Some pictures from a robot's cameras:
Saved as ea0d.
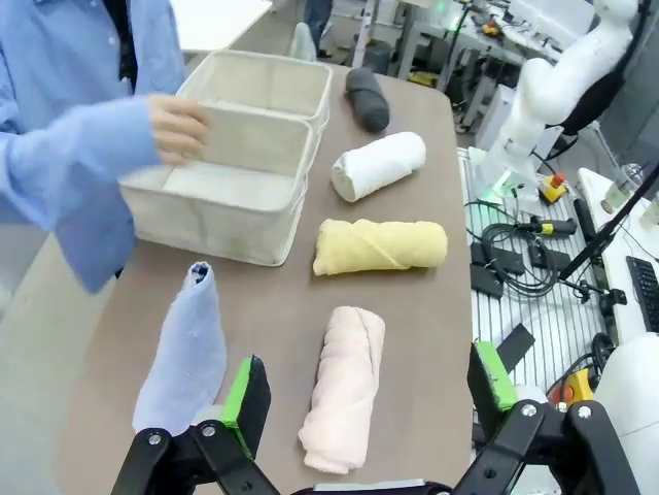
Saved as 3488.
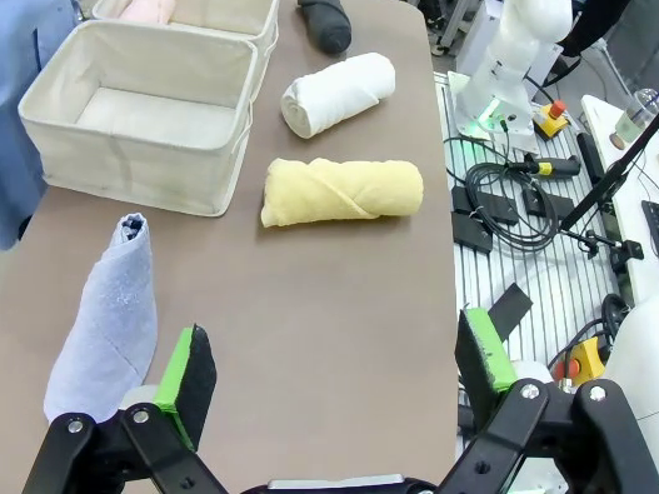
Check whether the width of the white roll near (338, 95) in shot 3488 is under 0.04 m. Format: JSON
{"estimate": false}
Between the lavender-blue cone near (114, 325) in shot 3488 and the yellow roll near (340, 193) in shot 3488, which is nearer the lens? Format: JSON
{"estimate": "lavender-blue cone"}
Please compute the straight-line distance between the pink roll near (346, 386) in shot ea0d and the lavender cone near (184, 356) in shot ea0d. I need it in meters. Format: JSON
{"estimate_m": 0.199}
